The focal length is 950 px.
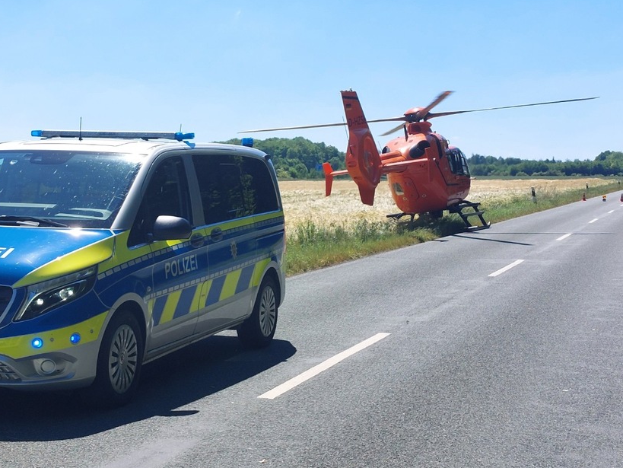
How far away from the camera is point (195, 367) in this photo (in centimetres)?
870

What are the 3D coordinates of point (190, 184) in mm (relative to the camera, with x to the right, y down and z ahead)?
(-1039, -425, 8097)

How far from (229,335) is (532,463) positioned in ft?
17.3

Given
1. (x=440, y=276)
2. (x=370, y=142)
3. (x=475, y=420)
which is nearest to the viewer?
(x=475, y=420)

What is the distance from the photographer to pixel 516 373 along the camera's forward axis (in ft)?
28.9

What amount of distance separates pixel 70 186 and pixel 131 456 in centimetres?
253

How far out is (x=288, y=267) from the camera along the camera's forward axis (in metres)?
17.7

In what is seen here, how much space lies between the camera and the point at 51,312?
20.4ft

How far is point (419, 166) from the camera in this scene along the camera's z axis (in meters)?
30.5

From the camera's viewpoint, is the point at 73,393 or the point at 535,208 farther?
the point at 535,208

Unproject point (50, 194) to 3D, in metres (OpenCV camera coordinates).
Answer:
(-2.04, -0.31, 7.33)

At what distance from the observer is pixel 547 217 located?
4266 cm

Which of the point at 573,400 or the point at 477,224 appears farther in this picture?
the point at 477,224

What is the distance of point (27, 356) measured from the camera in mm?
6119

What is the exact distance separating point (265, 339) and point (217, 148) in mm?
2114

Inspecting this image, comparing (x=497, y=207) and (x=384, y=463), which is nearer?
(x=384, y=463)

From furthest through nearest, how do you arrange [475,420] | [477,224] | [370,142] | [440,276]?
1. [477,224]
2. [370,142]
3. [440,276]
4. [475,420]

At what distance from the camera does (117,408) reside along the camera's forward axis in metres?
6.88

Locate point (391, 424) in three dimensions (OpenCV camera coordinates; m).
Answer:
(0.57, 1.36, 6.79)

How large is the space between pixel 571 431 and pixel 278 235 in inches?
163

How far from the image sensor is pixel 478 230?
1267 inches

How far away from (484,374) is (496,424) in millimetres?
1799

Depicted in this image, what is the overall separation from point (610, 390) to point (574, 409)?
87 centimetres
